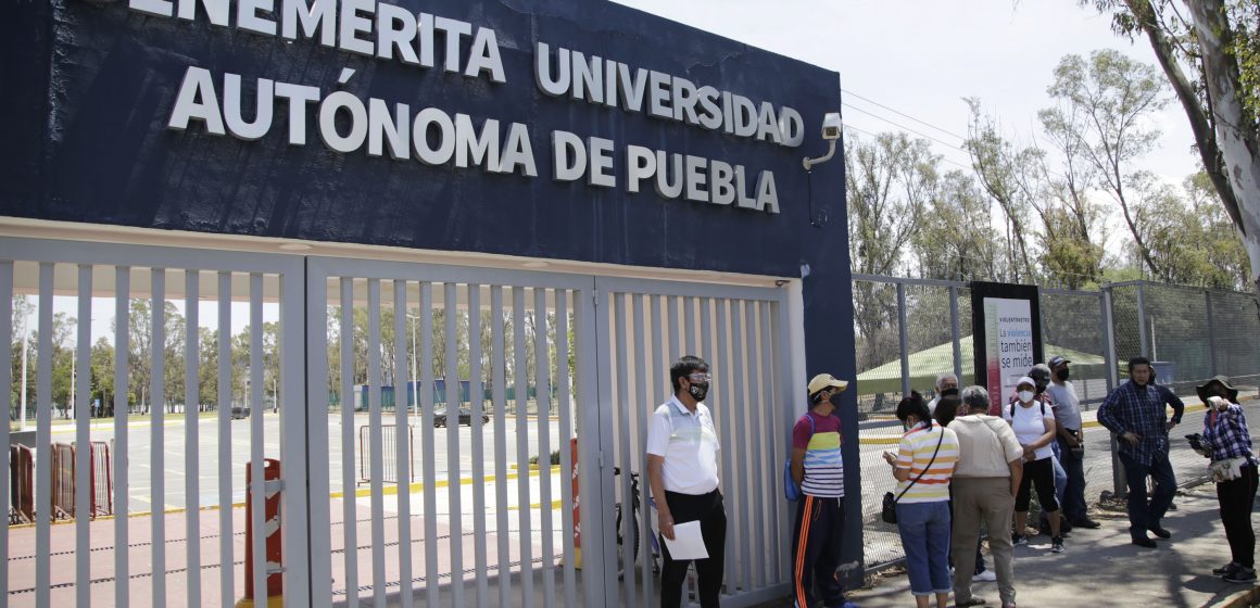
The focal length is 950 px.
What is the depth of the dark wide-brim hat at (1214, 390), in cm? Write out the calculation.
Edge pixels: (1196, 391), (1238, 390)
True size ≈ 34.3 cm
Size in pixels = √((1238 - 1196)² + (391 - 390)²) = 42 px
Distance from the camera = focal length × true size / size in pixels = 950 × 34.3 / 42 = 775.8 cm
